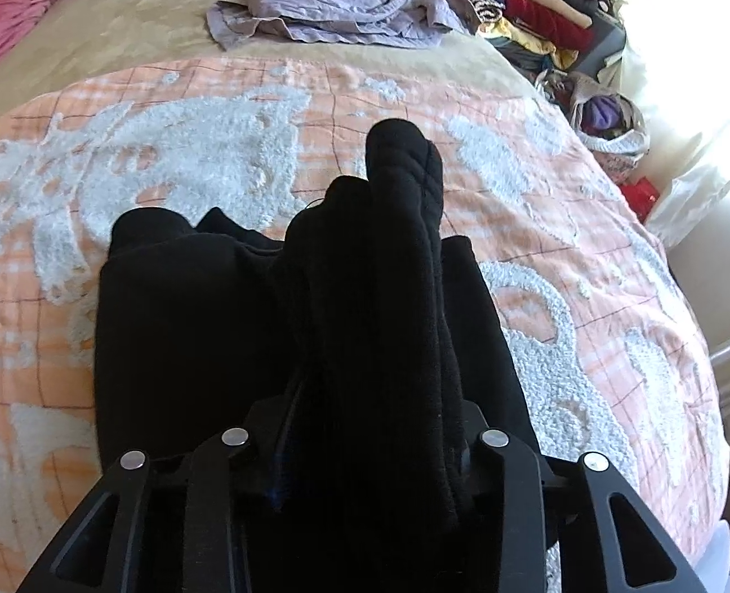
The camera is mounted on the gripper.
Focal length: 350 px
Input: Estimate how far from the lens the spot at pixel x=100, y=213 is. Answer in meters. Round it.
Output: 0.19
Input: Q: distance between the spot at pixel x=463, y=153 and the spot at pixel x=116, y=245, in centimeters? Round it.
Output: 32
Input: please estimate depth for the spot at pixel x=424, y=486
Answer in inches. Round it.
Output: 3
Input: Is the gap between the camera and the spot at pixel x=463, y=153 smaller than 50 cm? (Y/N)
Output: Y.
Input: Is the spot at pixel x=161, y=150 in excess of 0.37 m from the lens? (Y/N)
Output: N.
